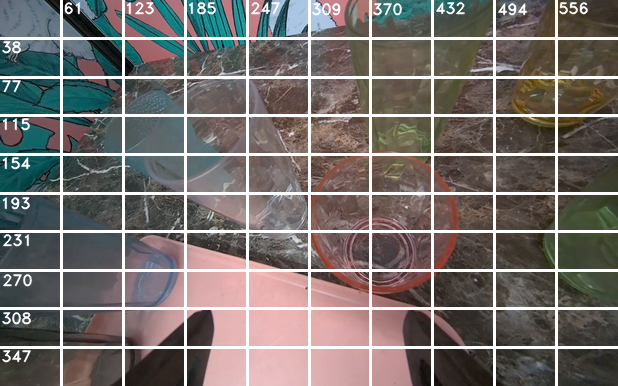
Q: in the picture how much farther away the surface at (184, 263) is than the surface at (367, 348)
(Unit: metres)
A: It's 0.091 meters farther away.
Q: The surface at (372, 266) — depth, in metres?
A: 0.201 meters or so.
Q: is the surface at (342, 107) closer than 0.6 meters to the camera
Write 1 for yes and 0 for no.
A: 1
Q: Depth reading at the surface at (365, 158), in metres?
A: Its depth is about 0.146 meters.
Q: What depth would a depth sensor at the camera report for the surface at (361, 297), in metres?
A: Around 0.189 meters.
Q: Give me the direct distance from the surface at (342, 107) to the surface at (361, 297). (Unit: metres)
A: Estimated: 0.227 meters.
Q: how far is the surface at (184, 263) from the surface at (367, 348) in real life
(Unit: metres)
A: Roughly 0.222 meters in a straight line.
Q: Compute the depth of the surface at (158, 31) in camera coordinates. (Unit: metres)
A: The depth is 0.506 meters.
